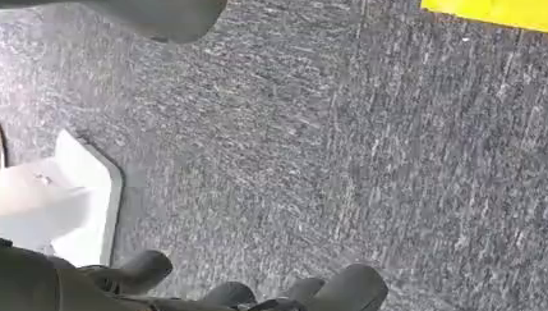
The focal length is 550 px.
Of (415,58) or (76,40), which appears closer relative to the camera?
(415,58)

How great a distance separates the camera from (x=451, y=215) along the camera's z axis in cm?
61.0

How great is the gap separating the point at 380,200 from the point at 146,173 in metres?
0.495

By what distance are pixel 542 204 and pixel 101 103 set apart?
82.3 centimetres

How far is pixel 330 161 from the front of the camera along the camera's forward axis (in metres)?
0.716

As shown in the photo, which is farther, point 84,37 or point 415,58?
point 84,37

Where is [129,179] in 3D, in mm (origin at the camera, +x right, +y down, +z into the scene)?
(-281, 47, 1052)

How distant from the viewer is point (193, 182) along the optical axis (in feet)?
3.006

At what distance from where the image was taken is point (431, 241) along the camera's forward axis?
0.629 metres

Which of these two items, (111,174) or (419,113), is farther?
(111,174)

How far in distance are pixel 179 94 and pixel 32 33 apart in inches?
23.00

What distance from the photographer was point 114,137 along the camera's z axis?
107.3 cm

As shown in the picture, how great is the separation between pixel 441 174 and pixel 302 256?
24.1 cm

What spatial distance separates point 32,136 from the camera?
134.6 centimetres

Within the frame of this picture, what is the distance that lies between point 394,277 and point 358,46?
10.88 inches

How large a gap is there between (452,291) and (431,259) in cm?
4.0

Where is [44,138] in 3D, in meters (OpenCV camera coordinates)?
(-0.559, -0.040, 1.300)

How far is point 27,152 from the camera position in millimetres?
1374

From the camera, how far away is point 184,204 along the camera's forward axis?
94.1 centimetres

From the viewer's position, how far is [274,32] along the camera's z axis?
758 mm

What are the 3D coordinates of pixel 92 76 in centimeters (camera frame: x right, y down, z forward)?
(-37.2, -16.2, 110.1)
